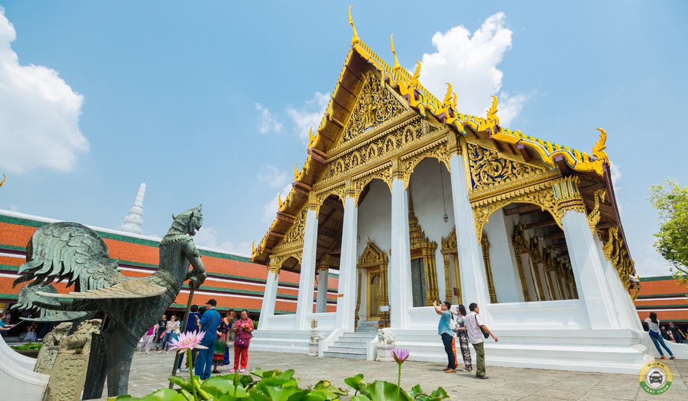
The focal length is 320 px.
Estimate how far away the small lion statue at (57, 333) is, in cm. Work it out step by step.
Opposite edges: (43, 346), (72, 322)
Real size ≈ 41.9 cm
Size in pixels = sqrt((72 - 43)^2 + (346 - 322)^2) = 38 px
Depth = focal length * real size / size in pixels = 320 * 41.9 / 38 = 352.8 cm
